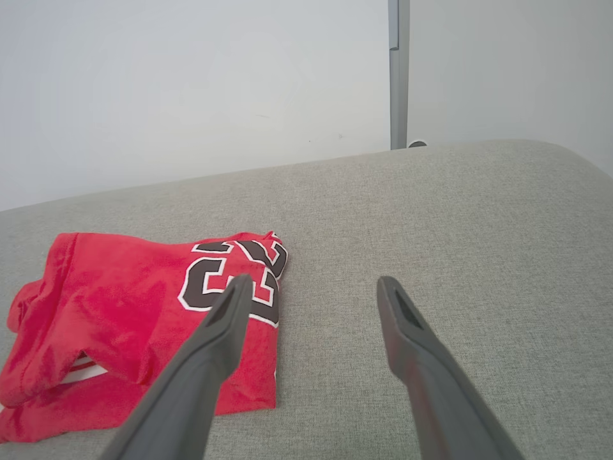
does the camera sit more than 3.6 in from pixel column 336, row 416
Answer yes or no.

Yes

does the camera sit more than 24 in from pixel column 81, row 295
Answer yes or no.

No

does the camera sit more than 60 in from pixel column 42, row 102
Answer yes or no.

No

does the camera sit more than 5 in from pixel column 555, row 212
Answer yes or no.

Yes

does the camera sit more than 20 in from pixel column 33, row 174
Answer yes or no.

Yes

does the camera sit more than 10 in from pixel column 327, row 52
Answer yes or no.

Yes

